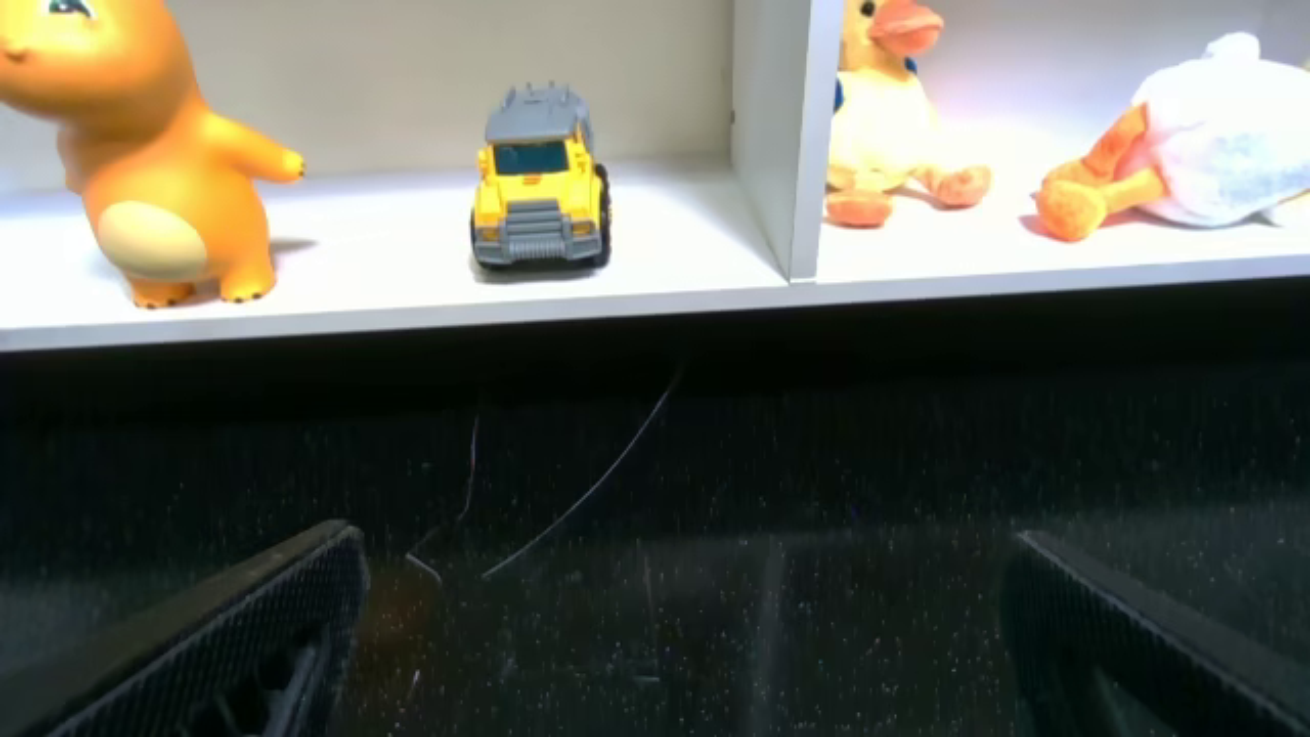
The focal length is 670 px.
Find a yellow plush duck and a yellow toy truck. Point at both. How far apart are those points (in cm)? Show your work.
Yellow plush duck: at (883, 123), depth ≈ 35.4 cm
Yellow toy truck: at (541, 183), depth ≈ 28.7 cm
Difference in the image plane ≈ 18.0 cm
Depth difference = 35.4 − 28.7 = 6.7 cm
Total distance = √(difference in the image plane² + depth difference²) = √(18.0² + 6.7²) = 19.2 cm
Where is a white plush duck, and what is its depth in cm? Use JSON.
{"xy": [1186, 152], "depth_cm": 30.0}
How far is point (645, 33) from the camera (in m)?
0.413
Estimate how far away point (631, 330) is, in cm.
45.4
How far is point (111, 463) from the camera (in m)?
0.358
